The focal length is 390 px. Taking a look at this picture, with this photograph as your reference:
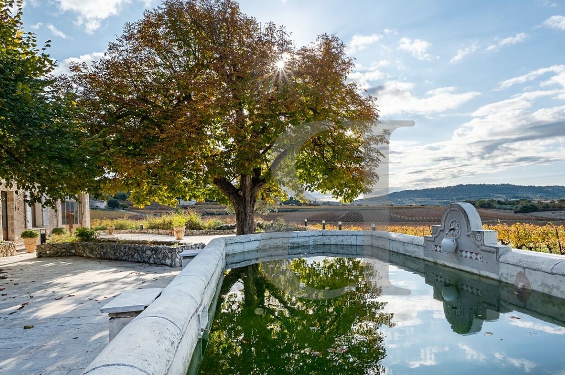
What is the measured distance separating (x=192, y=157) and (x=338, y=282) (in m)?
6.81

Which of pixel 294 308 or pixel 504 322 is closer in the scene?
pixel 504 322

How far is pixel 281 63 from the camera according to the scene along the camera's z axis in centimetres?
1542

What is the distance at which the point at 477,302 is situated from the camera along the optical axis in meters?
6.79

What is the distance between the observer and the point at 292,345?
514 cm

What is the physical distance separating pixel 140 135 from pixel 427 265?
9.76 meters

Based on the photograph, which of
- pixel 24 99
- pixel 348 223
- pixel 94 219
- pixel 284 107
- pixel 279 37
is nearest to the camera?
pixel 24 99

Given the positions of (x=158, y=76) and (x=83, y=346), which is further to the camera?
(x=158, y=76)

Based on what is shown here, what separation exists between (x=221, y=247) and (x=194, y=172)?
3.92m

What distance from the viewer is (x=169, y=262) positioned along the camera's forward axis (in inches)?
497

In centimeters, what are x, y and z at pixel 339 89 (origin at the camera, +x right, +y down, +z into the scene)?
(218, -362, 1450)

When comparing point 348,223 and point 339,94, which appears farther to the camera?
point 348,223

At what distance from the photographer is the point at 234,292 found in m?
8.80

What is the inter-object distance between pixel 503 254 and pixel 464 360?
4.60m

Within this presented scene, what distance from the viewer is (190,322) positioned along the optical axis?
4457mm

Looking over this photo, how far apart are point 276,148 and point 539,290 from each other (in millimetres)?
11064

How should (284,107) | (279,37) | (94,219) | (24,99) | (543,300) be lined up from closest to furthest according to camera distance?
(543,300)
(24,99)
(284,107)
(279,37)
(94,219)

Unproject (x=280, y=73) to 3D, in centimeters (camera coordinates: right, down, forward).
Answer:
(1, -427, 1507)

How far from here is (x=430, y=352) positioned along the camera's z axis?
15.0 ft

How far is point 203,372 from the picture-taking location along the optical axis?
176 inches

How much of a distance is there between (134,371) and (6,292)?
7.86 meters

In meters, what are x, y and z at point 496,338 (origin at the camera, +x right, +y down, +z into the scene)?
(2.96, 2.09, 4.94)

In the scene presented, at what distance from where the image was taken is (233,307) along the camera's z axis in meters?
7.44
